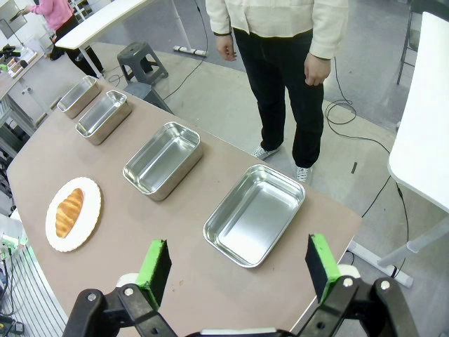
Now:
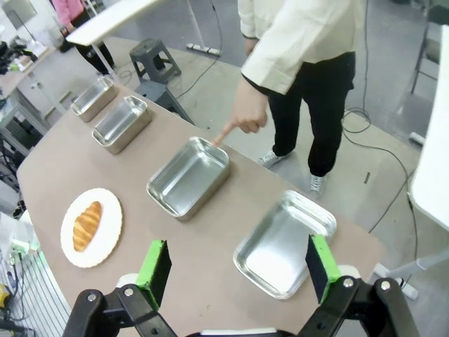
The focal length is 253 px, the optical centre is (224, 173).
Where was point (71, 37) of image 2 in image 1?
[59, 42]
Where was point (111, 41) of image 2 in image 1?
[99, 47]
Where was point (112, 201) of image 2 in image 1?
[93, 187]
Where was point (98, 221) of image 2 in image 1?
[80, 207]
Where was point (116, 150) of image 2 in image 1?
[97, 141]
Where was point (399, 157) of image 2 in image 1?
[386, 146]
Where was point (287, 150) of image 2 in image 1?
[275, 145]
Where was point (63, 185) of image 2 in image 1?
[49, 178]
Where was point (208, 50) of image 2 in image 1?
[194, 52]
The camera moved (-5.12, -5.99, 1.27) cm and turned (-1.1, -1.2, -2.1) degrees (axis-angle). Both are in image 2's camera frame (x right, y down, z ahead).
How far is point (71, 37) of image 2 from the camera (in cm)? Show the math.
In image 1: (59, 42)
Lens distortion: too large to triangulate
Depth by eye ≈ 149.2 cm
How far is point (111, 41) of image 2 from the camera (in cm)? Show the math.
In image 1: (99, 47)
Lens distortion: too large to triangulate
Depth by eye ≈ 337.3 cm
